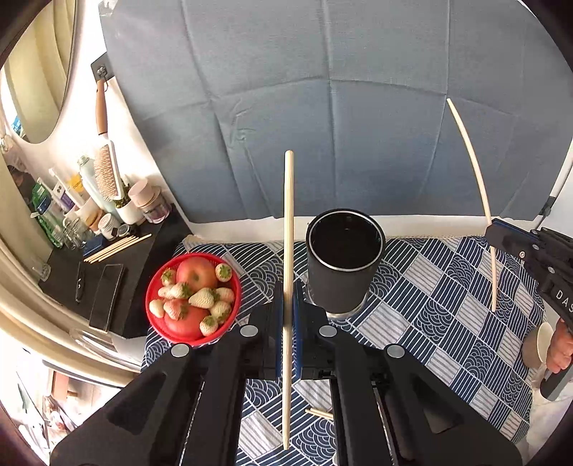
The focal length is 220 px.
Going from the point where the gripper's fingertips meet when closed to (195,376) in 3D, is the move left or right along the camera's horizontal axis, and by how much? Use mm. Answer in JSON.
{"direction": "left", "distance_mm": 31}

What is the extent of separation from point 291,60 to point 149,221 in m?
0.46

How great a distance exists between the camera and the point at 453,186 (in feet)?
1.25

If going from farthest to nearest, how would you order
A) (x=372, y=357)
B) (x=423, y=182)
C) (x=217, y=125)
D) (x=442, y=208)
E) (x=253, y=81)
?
(x=442, y=208) > (x=423, y=182) > (x=217, y=125) > (x=253, y=81) > (x=372, y=357)

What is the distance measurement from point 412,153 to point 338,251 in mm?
232

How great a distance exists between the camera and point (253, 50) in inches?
9.31

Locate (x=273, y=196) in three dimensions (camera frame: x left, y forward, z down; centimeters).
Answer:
(2.7, 46.9, -7.7)

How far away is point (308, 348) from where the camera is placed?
0.07 metres

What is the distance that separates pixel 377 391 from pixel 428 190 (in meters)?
0.47

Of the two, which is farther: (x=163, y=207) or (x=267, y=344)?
(x=163, y=207)

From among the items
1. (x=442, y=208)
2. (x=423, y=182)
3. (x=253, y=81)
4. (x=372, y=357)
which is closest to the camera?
(x=372, y=357)

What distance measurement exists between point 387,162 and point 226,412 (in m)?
0.42

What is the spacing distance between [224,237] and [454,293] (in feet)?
1.85

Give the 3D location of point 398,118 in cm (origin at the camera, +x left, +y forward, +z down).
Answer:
(-18.8, 29.5, -19.0)

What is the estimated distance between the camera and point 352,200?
45.9 centimetres

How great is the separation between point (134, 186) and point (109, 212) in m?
0.15

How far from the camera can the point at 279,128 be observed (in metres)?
0.34

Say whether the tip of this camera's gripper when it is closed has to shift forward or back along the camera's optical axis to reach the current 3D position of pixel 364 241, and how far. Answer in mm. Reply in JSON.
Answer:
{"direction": "forward", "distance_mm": 185}

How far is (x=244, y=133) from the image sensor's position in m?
0.35

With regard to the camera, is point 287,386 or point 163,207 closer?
point 287,386

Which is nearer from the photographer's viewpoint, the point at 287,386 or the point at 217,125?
the point at 287,386

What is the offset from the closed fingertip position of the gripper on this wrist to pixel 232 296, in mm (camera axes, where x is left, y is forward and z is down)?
(88, 222, 72)

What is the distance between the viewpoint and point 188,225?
572 millimetres

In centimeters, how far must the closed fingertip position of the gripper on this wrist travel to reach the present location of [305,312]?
4.0

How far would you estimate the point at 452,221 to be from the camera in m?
0.45

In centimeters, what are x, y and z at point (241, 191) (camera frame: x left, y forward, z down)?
(9.6, 46.4, -8.9)

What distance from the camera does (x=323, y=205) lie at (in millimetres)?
476
